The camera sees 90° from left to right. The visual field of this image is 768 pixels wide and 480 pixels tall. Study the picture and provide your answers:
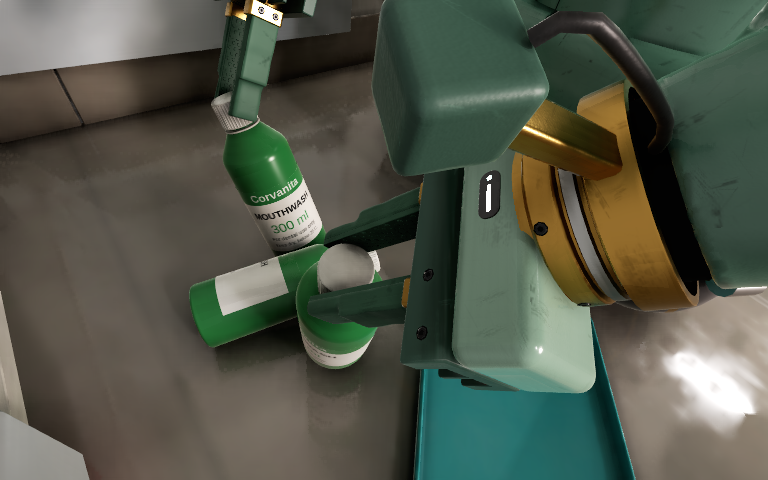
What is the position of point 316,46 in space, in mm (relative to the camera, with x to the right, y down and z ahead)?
(-122, -351, 700)

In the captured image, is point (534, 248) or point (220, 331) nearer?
point (534, 248)

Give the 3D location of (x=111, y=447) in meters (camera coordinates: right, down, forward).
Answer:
(-0.212, 0.161, 0.300)

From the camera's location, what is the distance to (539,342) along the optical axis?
10.1 cm

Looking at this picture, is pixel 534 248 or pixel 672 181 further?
pixel 534 248

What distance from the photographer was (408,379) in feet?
1.19

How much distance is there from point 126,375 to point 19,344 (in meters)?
0.10

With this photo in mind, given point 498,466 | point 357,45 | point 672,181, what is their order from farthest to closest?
point 357,45 > point 498,466 > point 672,181

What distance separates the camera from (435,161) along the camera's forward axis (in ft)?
0.24

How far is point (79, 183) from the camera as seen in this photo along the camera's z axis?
47.9 centimetres

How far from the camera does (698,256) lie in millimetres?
96

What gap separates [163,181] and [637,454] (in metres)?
0.60

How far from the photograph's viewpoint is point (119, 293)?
0.39 m

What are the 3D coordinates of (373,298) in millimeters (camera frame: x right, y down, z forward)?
(-5, 26, 171)

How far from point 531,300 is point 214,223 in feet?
1.42

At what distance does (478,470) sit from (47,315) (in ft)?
1.36

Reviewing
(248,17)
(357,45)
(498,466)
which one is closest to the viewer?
(248,17)

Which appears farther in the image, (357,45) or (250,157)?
(357,45)

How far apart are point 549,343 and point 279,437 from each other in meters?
0.28

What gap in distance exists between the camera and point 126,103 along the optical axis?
569mm

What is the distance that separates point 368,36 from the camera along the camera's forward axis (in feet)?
2.48

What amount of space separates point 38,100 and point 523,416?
27.08 inches

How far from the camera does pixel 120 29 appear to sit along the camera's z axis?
0.48m
